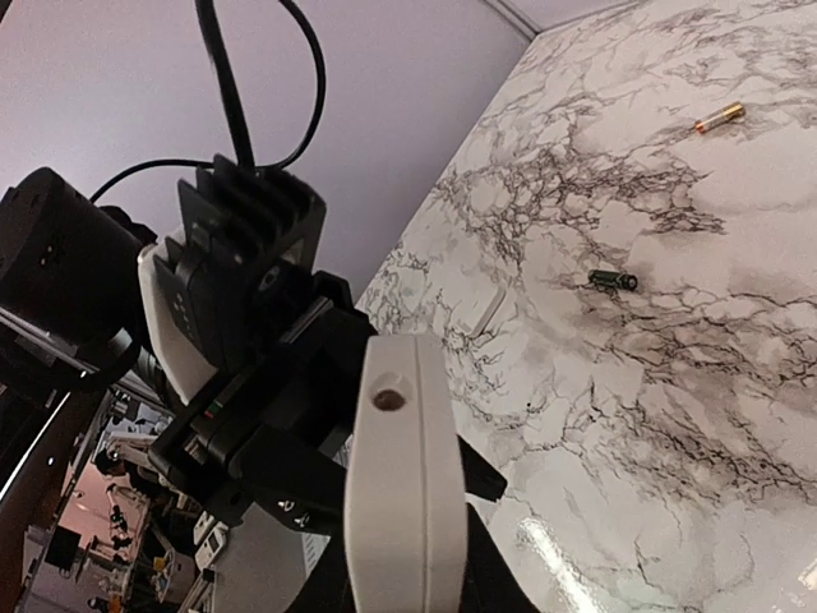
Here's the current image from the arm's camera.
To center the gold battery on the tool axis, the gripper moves 25 cm right and 11 cm up.
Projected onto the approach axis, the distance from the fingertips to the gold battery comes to 22 cm.
